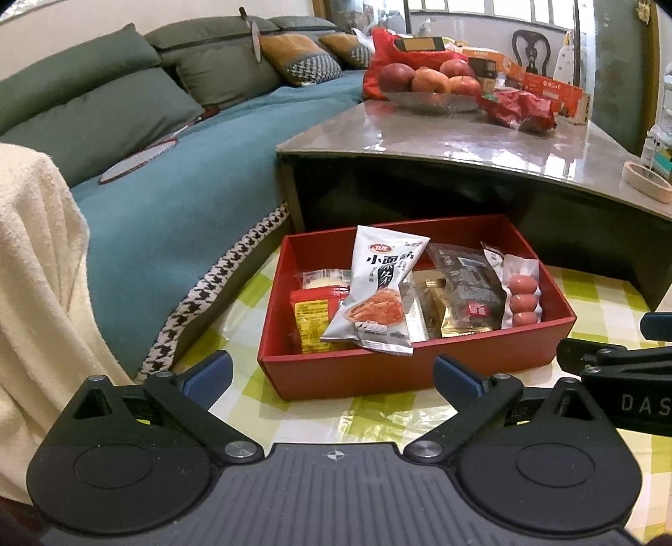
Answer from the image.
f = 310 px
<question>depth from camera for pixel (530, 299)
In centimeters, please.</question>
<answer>It's 26 cm away.</answer>
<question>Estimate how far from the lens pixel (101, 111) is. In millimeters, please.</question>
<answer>Close to 612 mm.</answer>
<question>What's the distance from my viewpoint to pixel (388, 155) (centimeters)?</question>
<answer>About 36 cm.</answer>
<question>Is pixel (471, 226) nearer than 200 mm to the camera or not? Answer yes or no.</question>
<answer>no</answer>
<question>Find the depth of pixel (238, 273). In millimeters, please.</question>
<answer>Estimated at 399 mm.</answer>
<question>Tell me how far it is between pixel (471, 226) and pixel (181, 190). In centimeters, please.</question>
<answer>The distance is about 36 cm.</answer>
